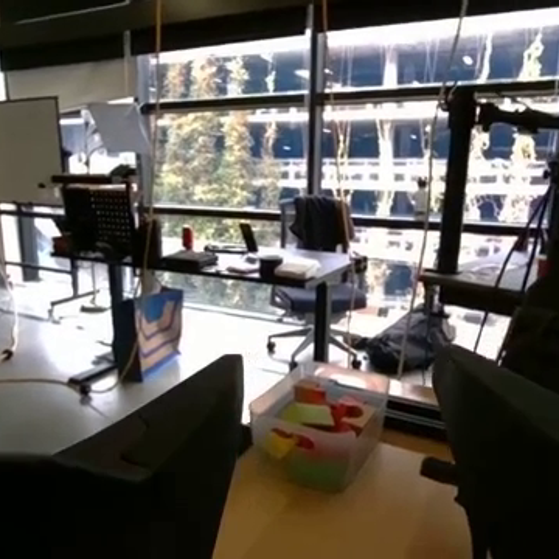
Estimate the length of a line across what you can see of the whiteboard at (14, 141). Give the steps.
True span ≈ 71.9 cm
Edge pixels: (12, 101), (18, 202)
Apparent span = √((18 - 12)² + (202 - 101)²) = 101 px
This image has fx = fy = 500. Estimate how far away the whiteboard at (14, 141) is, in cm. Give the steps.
Depth = focal length × true span / apparent span = 500 × 71.9 / 101 = 355.9 cm
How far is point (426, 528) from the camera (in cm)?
54.2
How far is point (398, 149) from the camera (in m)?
3.247
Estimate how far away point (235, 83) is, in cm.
359.2
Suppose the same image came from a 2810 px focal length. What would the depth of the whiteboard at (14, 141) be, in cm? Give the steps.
Depth = focal length × true span / apparent span = 2810 × 71.9 / 101 = 2000.4 cm
